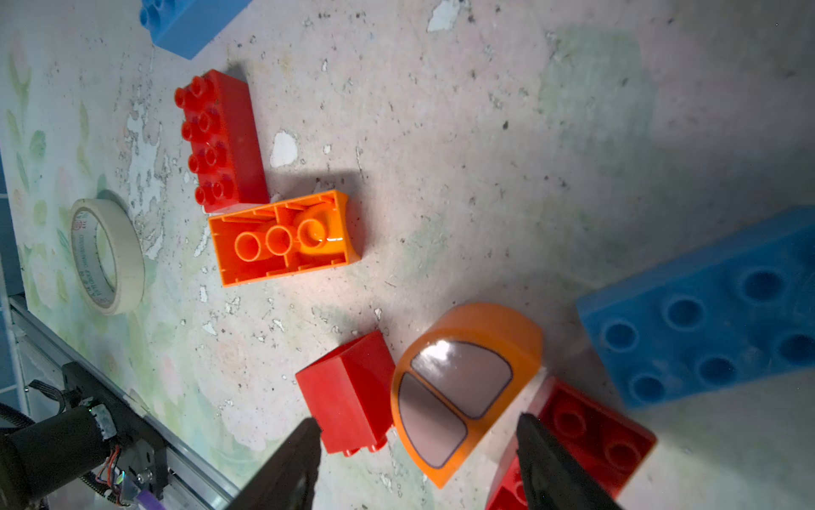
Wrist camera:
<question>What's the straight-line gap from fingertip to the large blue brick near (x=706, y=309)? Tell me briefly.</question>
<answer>The fingertips are 0.088 m from the large blue brick near (x=706, y=309).</answer>
